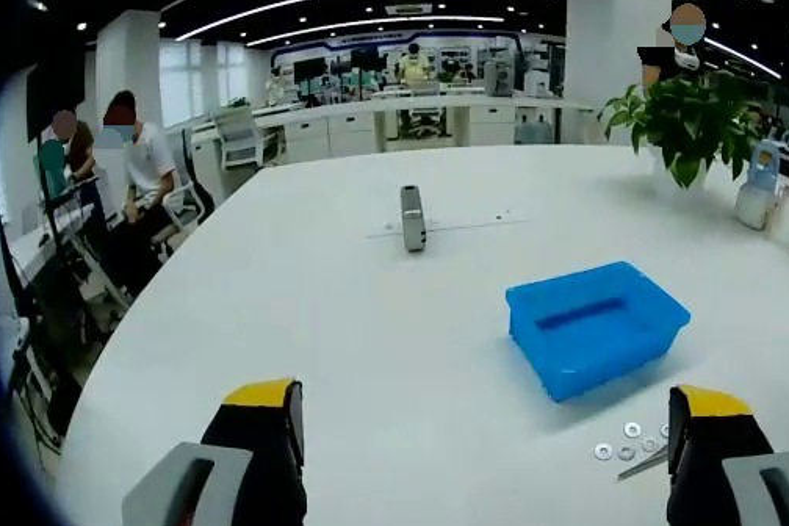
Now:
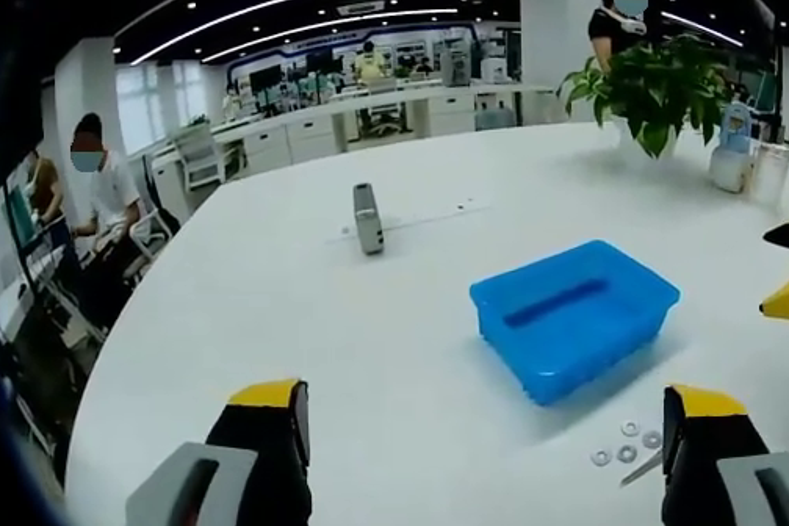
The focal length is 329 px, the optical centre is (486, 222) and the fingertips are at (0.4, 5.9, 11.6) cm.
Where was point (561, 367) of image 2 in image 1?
[580, 367]
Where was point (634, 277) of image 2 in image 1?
[652, 299]
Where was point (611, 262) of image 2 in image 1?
[633, 283]
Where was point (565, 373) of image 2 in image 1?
[583, 373]
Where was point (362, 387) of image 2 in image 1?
[392, 376]
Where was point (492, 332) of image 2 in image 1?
[520, 333]
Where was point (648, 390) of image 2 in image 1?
[653, 398]
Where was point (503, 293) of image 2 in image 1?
[534, 300]
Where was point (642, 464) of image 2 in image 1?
[639, 463]
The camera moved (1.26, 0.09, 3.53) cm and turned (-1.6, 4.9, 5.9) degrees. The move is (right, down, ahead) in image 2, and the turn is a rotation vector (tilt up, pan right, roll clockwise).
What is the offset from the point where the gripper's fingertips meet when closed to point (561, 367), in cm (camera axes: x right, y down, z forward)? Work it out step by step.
Match in image 1: (580, 367)
Lens distortion: too large to triangulate
Depth: about 21.5 cm
Right of the camera: about 5.3 cm
Down from the camera: about 10.3 cm
From the fingertips = (right, down, depth) - fingertips = (5.3, 10.3, 21.5) - (0.4, 5.9, 11.6) = (4.9, 4.4, 9.9) cm
Between the fingers? no
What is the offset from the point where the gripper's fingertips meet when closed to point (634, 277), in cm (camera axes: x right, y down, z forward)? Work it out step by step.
Match in image 1: (652, 299)
Lens distortion: too large to triangulate
Depth: about 31.6 cm
Right of the camera: about 15.5 cm
Down from the camera: about 5.7 cm
From the fingertips = (right, down, depth) - fingertips = (15.5, 5.7, 31.6) - (0.4, 5.9, 11.6) = (15.1, -0.2, 20.0) cm
Between the fingers? no
